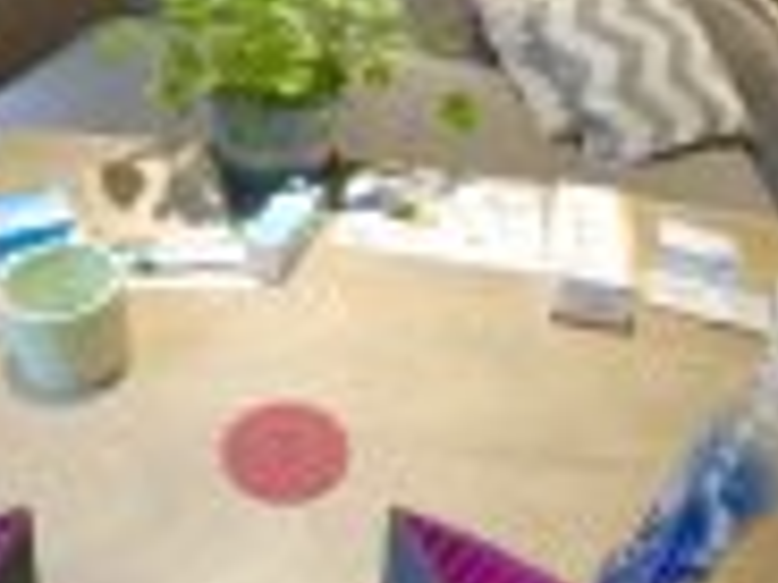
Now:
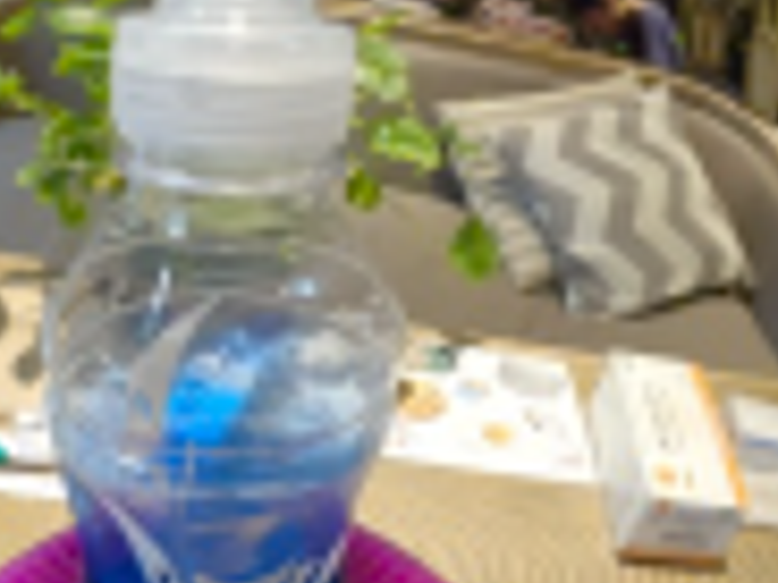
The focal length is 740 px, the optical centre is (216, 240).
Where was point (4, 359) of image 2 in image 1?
[145, 206]
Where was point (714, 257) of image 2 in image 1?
[715, 113]
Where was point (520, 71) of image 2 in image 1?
out of view
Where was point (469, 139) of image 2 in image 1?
[496, 13]
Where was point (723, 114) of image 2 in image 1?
out of view
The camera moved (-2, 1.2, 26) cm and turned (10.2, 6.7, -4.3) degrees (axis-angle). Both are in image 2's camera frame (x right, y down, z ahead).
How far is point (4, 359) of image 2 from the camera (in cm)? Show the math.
Same point in image 1: (145, 206)
Lens distortion: too large to triangulate
Depth ≈ 47.9 cm
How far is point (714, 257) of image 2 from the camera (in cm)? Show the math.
Same point in image 1: (715, 113)
Lens distortion: too large to triangulate
Depth ≈ 108.7 cm
